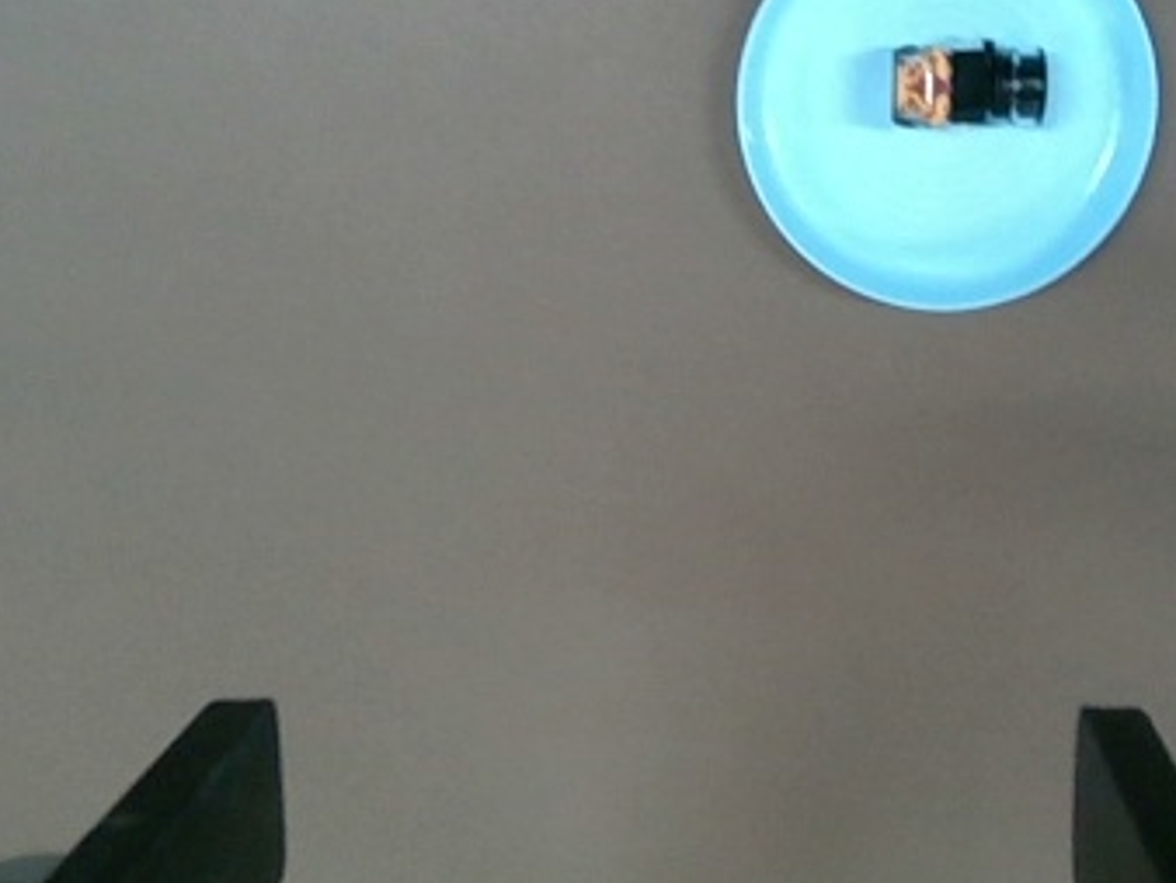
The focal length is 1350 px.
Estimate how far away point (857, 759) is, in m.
0.673
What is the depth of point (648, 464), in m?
0.650
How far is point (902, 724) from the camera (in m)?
0.669
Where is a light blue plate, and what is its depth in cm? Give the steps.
Position in the image: (927, 220)
Opposite edges: (739, 99), (1156, 99)
Apparent size = 1156 - 739 = 417 px
Actual size ~ 18.5 cm
Distance = focal length * actual size / apparent size = 1350 * 18.5 / 417 = 59.9 cm
